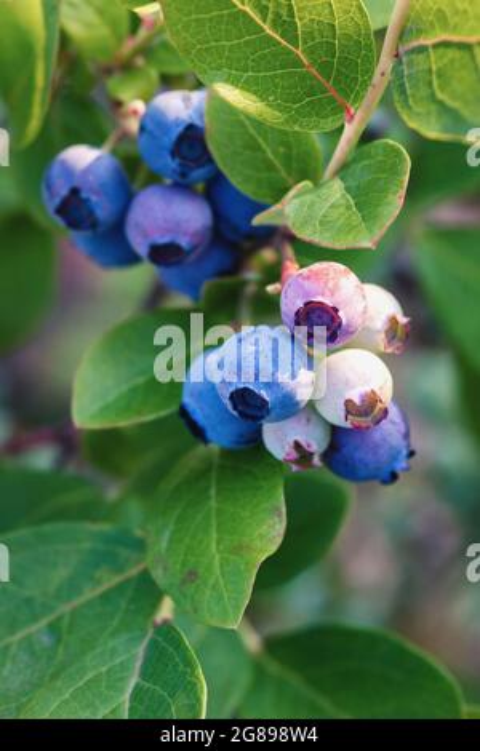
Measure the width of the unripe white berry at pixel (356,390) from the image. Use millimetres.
11 millimetres.
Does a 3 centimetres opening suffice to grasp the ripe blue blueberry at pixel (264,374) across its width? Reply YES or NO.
YES.
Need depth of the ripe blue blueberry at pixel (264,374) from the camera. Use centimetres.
22.5 centimetres.
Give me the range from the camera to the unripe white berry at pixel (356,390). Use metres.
0.228 metres.
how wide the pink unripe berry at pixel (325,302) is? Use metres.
0.012 metres.
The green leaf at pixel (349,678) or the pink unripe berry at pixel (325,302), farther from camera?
The green leaf.
